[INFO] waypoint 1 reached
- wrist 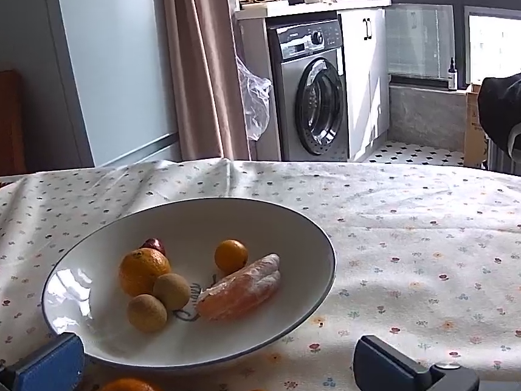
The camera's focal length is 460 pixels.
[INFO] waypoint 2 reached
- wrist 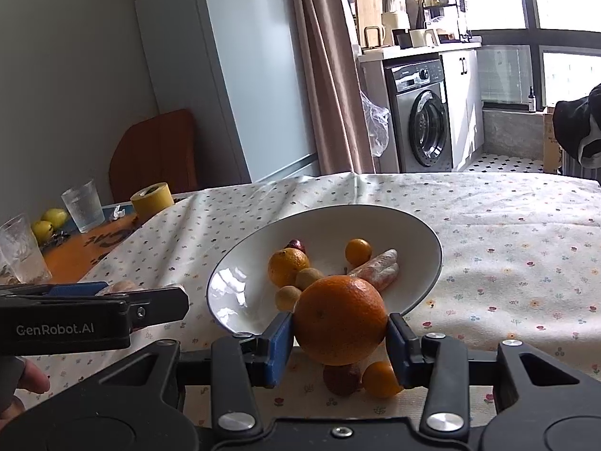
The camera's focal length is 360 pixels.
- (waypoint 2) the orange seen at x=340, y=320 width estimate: 3.6 cm.
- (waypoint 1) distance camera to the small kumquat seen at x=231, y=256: 34.6 cm.
